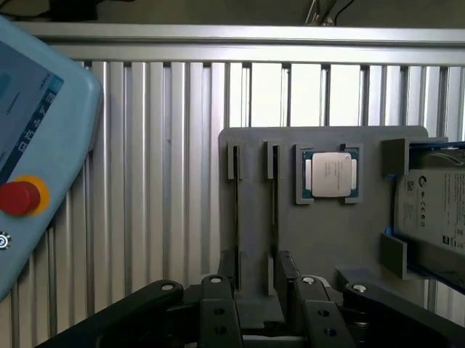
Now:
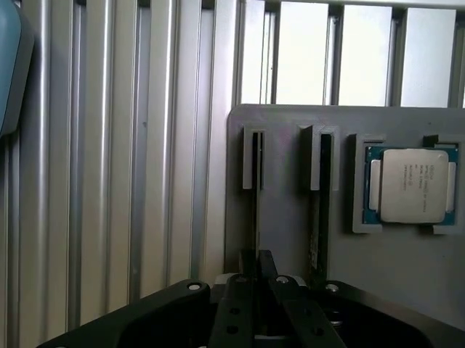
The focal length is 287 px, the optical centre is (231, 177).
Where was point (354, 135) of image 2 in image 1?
[295, 145]
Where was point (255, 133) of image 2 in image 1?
[235, 146]
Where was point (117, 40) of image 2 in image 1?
[151, 88]
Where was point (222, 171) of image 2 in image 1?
[218, 168]
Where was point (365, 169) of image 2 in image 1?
[302, 165]
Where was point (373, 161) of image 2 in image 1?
[306, 160]
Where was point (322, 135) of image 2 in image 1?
[273, 146]
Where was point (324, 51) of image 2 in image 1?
[279, 92]
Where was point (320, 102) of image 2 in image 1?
[278, 124]
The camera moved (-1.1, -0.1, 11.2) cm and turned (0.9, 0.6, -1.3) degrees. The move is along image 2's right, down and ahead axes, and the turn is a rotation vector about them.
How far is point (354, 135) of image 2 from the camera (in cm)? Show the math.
Match in image 1: (295, 145)
Lens distortion: small
With the camera's turn undone = (295, 145) rotated by (-0.9, -0.6, 1.3) degrees = (292, 151)
Shift in x = 292 - 354 = -62 px
Pixels from centre = 292 - 231 = 61 px
Depth = (focal length * move right - pixels from centre * move ahead) / shift = (287 * (-1.1) - 61 * 11.2) / (-62) = (-315.7 - 683.2) / (-62) = -998.9 / (-62) = 16.1 cm
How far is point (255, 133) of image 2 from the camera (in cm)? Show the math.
Match in image 1: (235, 146)
Lens distortion: small
With the camera's turn undone = (235, 146) rotated by (-0.9, -0.6, 1.3) degrees = (233, 151)
Shift in x = 233 - 255 = -22 px
Pixels from centre = 233 - 231 = 2 px
Depth = (focal length * move right - pixels from centre * move ahead) / shift = (287 * (-1.1) - 2 * 11.2) / (-22) = (-315.7 - 22.4) / (-22) = -338.1 / (-22) = 15.4 cm
